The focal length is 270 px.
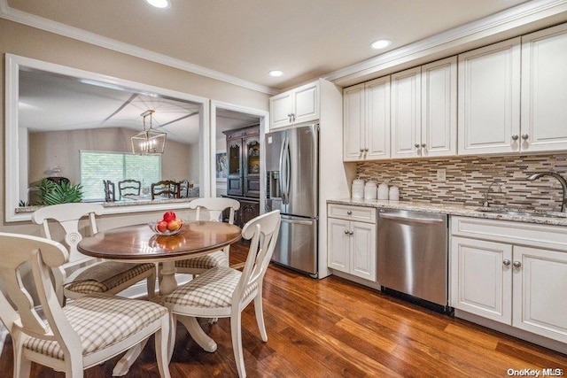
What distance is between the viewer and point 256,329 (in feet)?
6.59

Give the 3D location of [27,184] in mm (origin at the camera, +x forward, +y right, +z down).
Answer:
(5645, -5451, -94)

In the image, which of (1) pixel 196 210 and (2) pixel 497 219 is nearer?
(2) pixel 497 219

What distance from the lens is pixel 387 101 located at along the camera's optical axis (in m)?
2.80

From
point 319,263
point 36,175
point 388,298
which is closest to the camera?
point 388,298

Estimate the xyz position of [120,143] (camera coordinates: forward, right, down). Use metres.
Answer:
(7.08, -4.34, -1.20)

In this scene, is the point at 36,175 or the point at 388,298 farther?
the point at 36,175

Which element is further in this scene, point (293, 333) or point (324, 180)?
point (324, 180)

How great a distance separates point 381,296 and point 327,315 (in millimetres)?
700

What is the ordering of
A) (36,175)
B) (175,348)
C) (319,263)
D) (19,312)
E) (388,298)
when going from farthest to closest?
1. (36,175)
2. (319,263)
3. (388,298)
4. (175,348)
5. (19,312)

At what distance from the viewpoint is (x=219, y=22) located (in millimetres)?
2098

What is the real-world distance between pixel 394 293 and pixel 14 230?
10.7 feet

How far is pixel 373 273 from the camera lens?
8.66 ft

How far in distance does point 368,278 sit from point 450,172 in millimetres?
1339

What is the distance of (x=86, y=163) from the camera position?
659cm

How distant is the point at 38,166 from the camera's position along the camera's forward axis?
6031 mm

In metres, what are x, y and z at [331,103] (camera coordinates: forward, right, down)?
(3.08, 0.56, -1.00)

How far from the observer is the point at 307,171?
2988 mm

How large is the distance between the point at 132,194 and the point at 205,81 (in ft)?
16.8

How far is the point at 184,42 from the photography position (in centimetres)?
240

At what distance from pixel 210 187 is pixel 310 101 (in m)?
1.51

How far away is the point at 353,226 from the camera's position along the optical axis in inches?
111

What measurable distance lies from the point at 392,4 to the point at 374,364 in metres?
2.41
